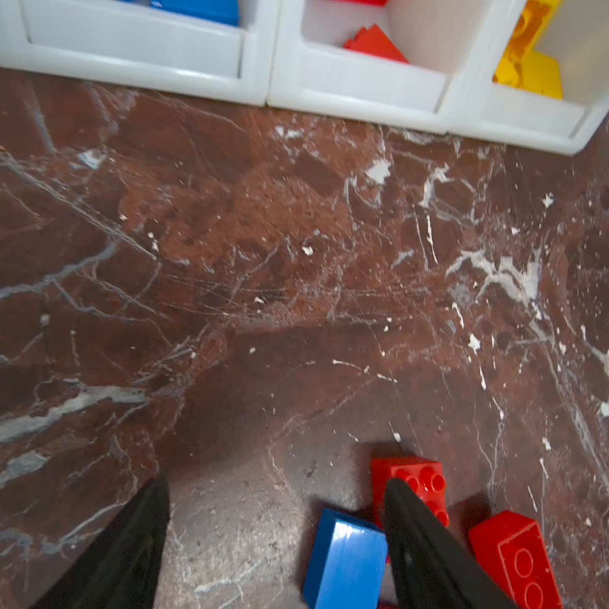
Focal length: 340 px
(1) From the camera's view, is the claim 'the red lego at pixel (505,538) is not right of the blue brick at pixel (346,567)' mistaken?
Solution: yes
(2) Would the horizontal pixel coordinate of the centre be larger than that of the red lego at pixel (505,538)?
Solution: no
